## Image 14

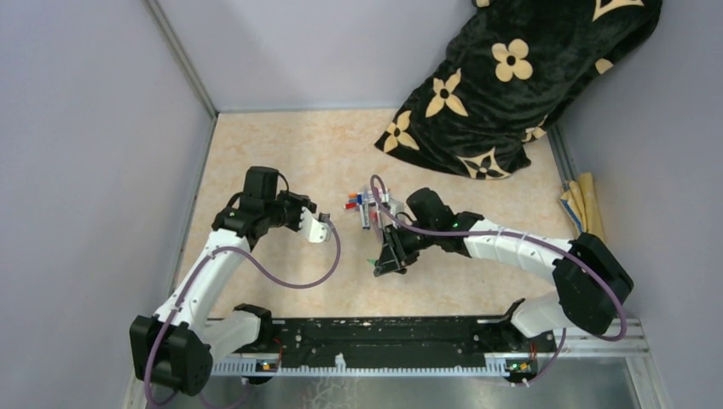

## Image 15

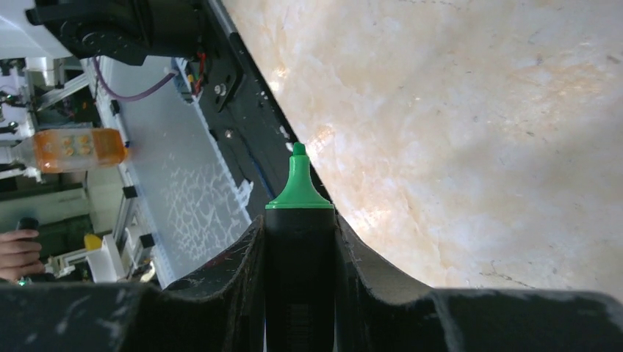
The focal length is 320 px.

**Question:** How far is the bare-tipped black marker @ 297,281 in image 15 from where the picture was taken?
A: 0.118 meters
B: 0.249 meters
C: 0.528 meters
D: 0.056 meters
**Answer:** A

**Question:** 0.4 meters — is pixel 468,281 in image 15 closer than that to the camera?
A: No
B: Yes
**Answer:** B

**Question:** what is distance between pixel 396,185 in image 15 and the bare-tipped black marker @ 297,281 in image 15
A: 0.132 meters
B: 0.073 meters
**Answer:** A

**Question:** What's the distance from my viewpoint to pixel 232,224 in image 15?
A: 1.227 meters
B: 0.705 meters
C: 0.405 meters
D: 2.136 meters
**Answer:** C

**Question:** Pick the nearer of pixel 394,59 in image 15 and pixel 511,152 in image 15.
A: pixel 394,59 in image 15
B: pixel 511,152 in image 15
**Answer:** B

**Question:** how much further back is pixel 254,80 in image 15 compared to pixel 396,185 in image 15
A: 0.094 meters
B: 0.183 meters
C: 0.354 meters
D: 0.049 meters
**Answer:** A

